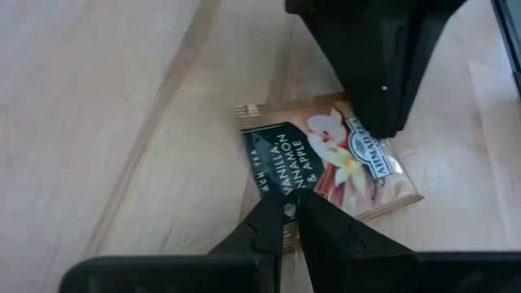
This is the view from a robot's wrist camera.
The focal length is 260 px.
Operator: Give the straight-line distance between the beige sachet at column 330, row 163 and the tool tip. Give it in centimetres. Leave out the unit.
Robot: 2.4
